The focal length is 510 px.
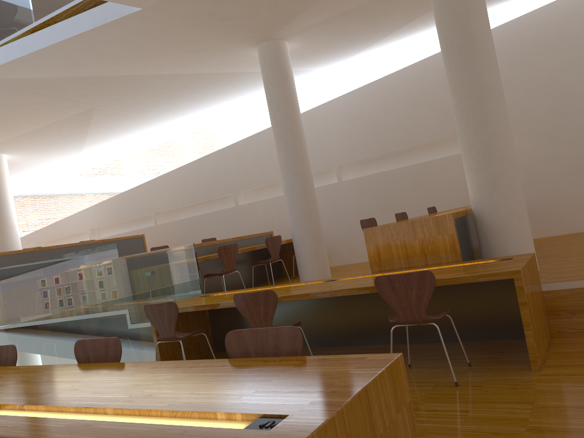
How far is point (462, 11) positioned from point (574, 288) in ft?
7.75

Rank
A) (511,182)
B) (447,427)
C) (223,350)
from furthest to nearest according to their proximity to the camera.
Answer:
(223,350) → (511,182) → (447,427)

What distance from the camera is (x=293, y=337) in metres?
2.00

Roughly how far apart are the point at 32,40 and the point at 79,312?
382 centimetres

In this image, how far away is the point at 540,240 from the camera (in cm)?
654

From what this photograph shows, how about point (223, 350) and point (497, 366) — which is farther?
point (223, 350)

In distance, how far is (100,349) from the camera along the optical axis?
8.85 feet

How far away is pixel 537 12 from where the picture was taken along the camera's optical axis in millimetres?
6740

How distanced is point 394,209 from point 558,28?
130 inches

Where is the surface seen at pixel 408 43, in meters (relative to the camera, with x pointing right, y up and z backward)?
(1.79, 2.70, -7.78)

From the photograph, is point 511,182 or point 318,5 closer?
point 511,182

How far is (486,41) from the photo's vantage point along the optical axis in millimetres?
4183

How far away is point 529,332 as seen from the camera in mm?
2970

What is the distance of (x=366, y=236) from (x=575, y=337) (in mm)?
1685

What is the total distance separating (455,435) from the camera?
7.68 ft

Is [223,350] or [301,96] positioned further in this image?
[301,96]

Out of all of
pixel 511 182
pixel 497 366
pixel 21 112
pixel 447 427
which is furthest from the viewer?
pixel 21 112

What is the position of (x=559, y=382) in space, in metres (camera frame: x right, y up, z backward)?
(1.45, -0.88, -2.74)

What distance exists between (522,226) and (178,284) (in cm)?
321

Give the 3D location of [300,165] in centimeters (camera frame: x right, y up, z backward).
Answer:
(12, 71, -670)

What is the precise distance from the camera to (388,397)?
4.97 ft

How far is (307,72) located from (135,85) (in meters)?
2.75

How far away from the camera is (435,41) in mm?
7576
